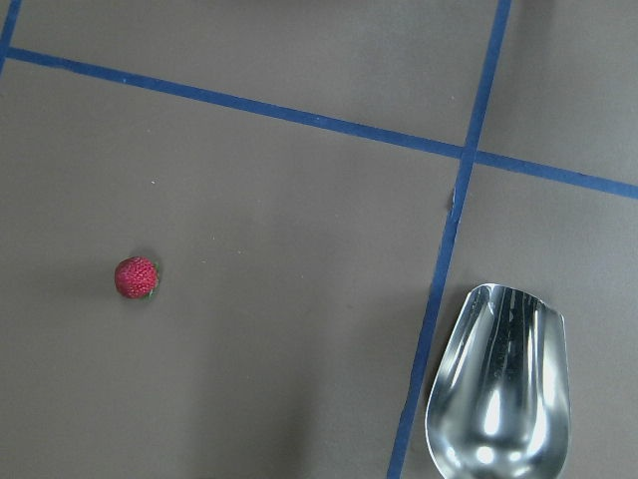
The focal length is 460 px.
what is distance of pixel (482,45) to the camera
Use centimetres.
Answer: 36.8 cm
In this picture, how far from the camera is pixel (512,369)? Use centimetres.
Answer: 33.2 cm
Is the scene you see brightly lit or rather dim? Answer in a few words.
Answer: Rather dim.
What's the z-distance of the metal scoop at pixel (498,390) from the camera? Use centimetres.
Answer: 33.0 cm
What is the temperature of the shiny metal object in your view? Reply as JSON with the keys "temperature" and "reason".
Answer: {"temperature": null, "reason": "A photo can't show how warm or cold the metal object is."}
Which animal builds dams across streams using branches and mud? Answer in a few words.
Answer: The beaver.
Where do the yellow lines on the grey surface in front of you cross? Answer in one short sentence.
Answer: The lines that cross toward the upper right are blue, not yellow.
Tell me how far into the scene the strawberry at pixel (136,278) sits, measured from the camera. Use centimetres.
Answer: 34.6 cm
